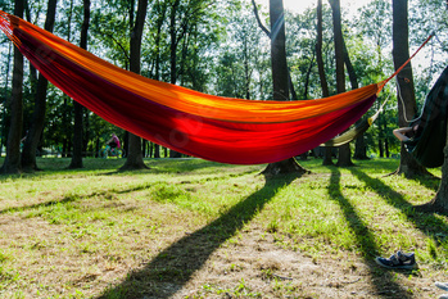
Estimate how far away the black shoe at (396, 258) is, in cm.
208.4
